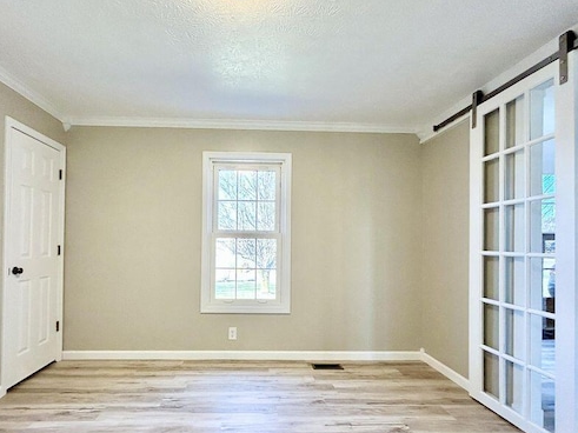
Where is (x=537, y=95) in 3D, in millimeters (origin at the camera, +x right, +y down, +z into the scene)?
(1540, -743, 2442)

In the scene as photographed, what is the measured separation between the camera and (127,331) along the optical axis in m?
3.35

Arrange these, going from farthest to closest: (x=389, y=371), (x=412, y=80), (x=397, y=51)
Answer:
(x=389, y=371)
(x=412, y=80)
(x=397, y=51)

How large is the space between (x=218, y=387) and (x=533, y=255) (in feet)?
7.92

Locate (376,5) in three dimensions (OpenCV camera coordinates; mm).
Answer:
(425, -1050, 1916)

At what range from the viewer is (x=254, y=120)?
11.8ft

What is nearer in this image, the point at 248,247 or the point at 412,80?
the point at 412,80

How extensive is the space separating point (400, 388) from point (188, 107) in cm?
302

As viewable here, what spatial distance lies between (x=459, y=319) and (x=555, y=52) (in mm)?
2002

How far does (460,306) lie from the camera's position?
10.2 ft

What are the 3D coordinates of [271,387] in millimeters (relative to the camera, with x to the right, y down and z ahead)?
(-149, 1399, 2812)

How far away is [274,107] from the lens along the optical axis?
3.26 m

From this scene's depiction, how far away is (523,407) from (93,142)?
13.5ft

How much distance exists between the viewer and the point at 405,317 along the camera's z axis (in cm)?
371

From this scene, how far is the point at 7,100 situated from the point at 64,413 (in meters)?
2.33

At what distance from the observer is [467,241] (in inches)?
120

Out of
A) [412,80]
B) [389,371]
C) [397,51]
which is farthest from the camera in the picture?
[389,371]

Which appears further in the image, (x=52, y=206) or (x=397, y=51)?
(x=52, y=206)

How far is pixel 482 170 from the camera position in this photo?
111 inches

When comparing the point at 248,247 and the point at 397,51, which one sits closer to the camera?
the point at 397,51

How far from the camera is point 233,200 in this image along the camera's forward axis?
3651mm

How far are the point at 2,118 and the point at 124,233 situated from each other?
1355 millimetres

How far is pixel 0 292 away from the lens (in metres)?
2.45
